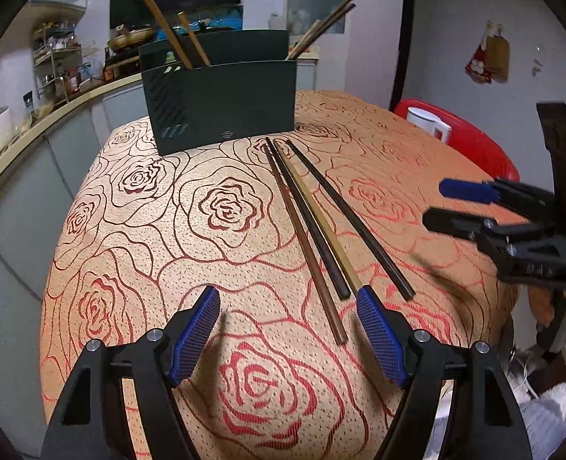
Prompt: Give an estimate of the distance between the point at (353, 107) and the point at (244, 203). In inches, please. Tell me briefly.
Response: The distance is about 16.6 inches.

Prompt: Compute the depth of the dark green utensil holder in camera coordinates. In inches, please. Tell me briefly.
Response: Approximately 10.7 inches.

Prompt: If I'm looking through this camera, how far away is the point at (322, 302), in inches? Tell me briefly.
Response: The camera is 5.5 inches from the point at (322, 302).

